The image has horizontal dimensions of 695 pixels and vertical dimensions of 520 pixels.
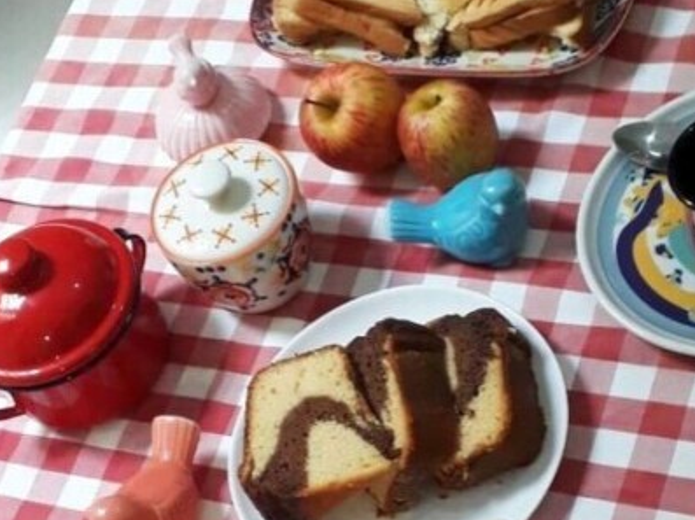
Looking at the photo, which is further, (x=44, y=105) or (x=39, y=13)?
(x=39, y=13)

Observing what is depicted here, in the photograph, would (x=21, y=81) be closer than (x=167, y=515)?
No

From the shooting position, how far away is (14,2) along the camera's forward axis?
6.10ft

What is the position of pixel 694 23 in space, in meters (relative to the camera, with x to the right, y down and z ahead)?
(0.27, -0.18, 1.10)

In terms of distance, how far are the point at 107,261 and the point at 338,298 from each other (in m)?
0.17

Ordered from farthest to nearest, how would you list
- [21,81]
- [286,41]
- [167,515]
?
[21,81] > [286,41] > [167,515]

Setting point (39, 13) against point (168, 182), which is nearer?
point (168, 182)

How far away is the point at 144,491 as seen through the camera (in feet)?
3.16

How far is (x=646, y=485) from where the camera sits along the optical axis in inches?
35.2

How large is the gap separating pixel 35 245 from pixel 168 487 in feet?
0.67

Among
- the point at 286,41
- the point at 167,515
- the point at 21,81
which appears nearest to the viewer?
the point at 167,515

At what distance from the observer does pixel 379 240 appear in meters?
1.08

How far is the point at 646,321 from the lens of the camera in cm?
95

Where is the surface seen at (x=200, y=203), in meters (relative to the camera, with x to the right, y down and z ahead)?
(-0.11, -0.04, 1.03)

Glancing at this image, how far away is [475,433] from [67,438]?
0.34m

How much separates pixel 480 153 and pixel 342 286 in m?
0.14

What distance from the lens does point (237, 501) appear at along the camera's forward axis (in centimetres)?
97

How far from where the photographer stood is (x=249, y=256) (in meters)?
1.01

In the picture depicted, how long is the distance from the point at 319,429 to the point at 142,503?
0.13m

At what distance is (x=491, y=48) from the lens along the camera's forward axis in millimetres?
1129

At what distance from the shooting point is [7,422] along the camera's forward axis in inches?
43.0

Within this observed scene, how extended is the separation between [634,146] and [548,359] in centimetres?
18

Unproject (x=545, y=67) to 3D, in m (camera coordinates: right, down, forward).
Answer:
(0.15, -0.15, 1.09)
